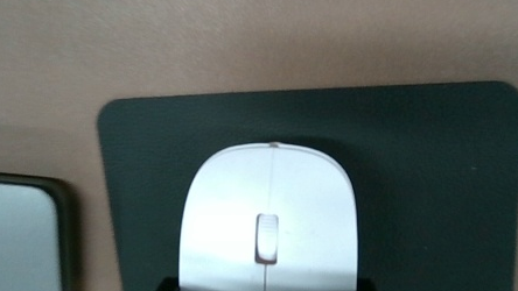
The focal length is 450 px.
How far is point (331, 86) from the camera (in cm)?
17.0
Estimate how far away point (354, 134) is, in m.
0.172
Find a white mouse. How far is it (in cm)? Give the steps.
Pixel: (266, 274)
Edge pixels: (180, 281), (356, 281)
Size in the image = 356 - 180 = 176 px
Real size ~ 5.8 cm
Depth = focal length * real size / size in the image = 450 * 5.8 / 176 = 14.8 cm
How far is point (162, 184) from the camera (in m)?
0.180
